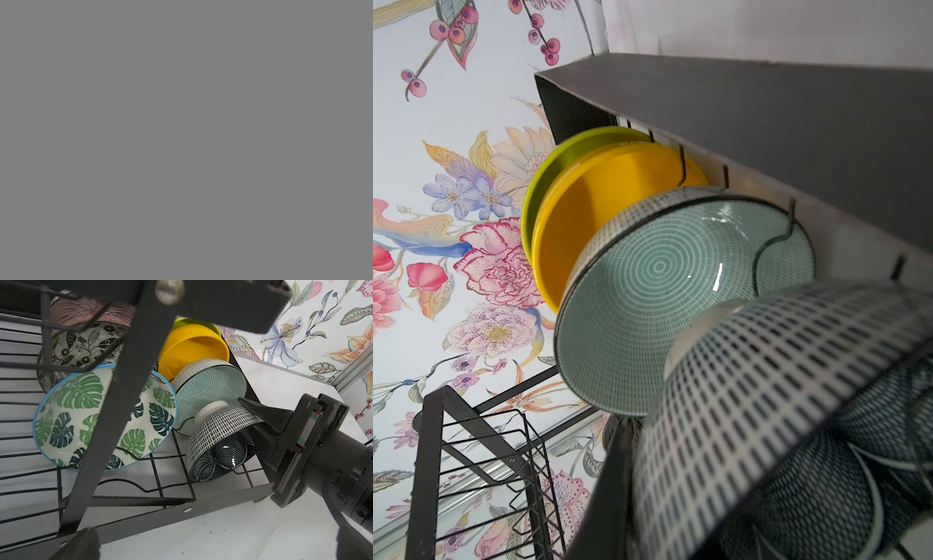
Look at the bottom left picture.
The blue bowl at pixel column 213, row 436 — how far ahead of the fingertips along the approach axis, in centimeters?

14.6cm.

